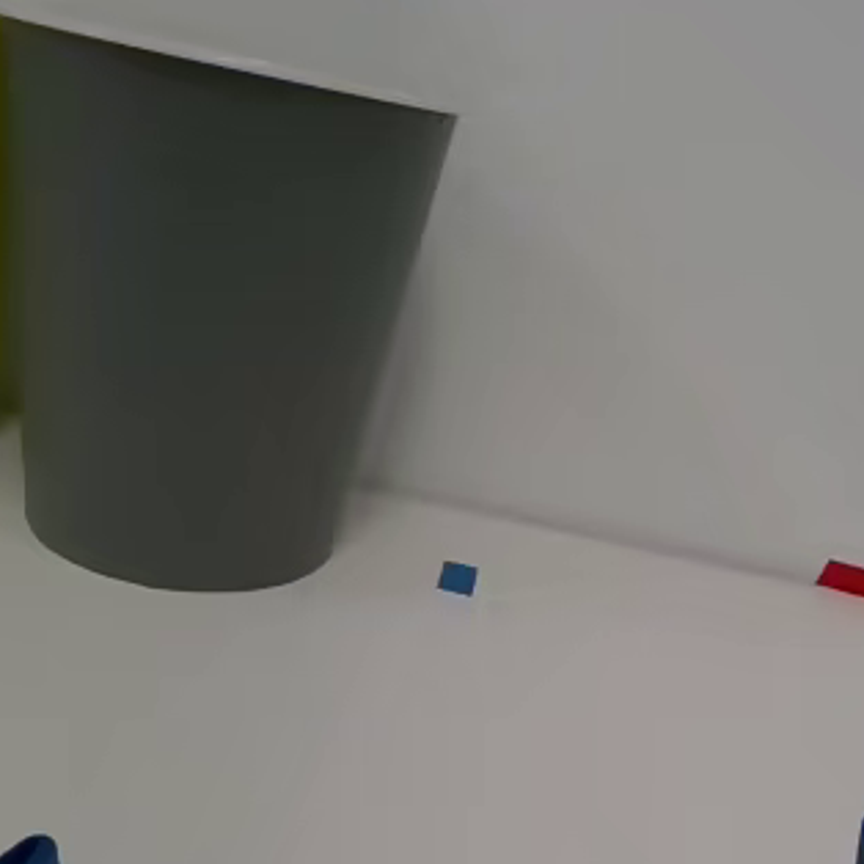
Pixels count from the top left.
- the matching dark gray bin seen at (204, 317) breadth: 16.4 centimetres.
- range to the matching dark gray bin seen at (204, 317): 44.0 centimetres.
